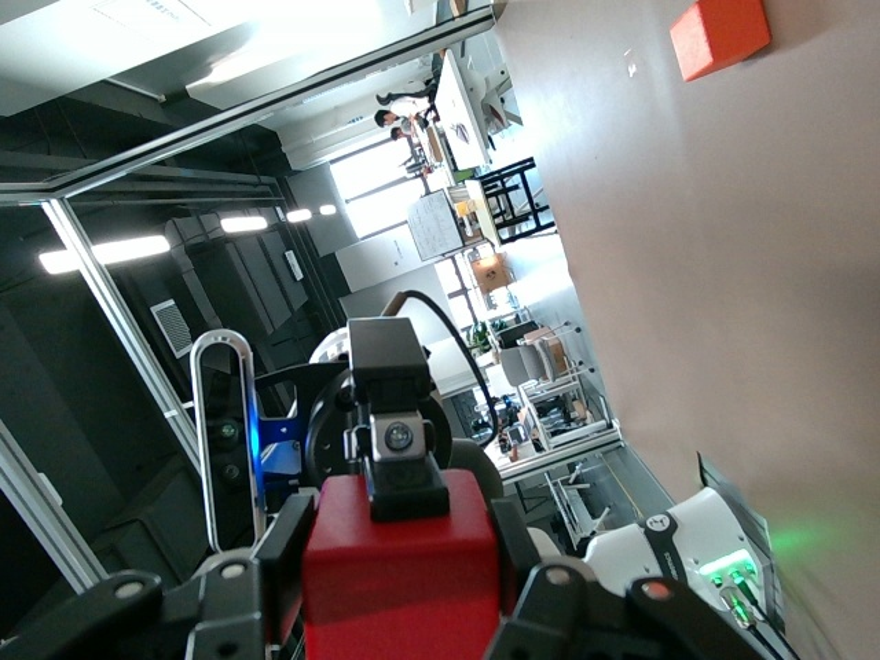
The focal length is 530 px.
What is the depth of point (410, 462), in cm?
15.2
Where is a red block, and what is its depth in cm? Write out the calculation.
Pixel: (392, 590)
Edge pixels: (304, 565), (497, 565)
Size in pixels = 497 - 304 = 193 px
Real size ≈ 4.7 cm
Distance = focal length · real size / size in pixels = 530 · 4.7 / 193 = 12.9 cm
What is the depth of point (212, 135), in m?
1.33
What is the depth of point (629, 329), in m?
1.11
